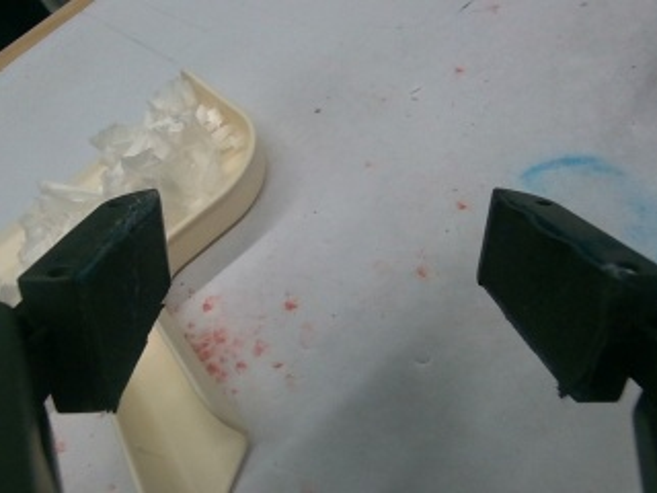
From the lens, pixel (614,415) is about 11.5 cm away.
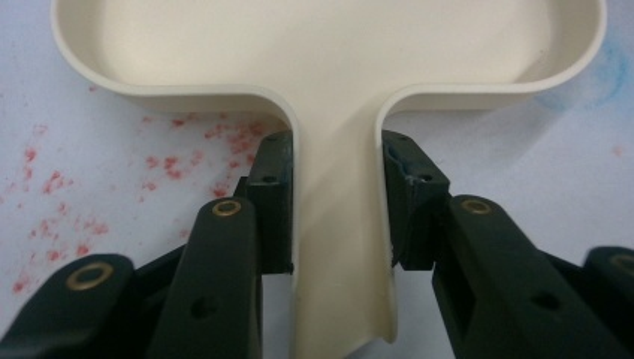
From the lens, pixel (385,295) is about 8.7 cm away.
